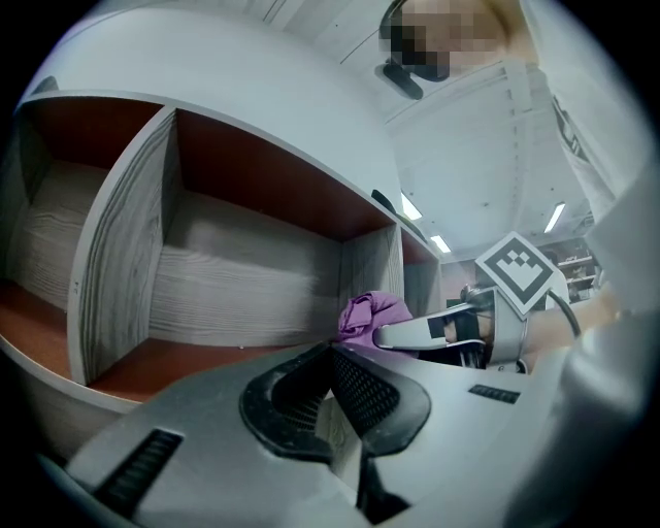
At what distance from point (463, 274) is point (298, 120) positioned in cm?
508.7

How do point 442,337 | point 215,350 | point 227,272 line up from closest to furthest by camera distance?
point 442,337, point 215,350, point 227,272

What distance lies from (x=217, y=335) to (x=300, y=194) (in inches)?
8.56

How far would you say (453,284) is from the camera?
12.371 ft

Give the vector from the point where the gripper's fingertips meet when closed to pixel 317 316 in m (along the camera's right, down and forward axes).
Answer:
(-0.032, 0.043, 0.162)

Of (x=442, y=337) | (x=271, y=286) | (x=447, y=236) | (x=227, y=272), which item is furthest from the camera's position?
(x=447, y=236)

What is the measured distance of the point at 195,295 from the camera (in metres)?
0.16

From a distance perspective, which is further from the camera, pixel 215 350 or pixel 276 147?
pixel 215 350

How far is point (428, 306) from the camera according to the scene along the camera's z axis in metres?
0.39

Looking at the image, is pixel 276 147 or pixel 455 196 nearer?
pixel 276 147

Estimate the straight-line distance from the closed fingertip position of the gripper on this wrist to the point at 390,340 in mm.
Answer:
70

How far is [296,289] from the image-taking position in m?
0.26

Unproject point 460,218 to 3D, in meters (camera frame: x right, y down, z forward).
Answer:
(2.485, -0.859, 2.402)

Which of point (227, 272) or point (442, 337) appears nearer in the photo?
point (442, 337)

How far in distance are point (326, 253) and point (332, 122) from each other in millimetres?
454

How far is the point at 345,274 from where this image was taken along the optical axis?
310mm

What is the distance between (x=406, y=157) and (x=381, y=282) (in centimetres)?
202.7

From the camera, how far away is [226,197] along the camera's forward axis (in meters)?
0.19

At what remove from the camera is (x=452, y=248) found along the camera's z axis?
363.2cm

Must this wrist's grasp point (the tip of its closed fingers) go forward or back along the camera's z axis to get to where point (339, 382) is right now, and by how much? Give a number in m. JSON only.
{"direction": "back", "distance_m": 0.022}

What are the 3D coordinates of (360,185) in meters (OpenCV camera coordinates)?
(0.089, -0.231, 0.428)

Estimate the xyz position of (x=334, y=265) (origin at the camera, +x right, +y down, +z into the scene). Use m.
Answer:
(0.009, 0.005, 0.319)

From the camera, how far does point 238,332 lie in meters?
0.19

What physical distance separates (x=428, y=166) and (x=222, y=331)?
238.6cm

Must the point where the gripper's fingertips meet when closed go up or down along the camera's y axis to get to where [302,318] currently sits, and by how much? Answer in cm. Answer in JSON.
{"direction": "down", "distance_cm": 4.1}

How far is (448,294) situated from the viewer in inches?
150.59

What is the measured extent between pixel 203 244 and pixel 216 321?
104mm
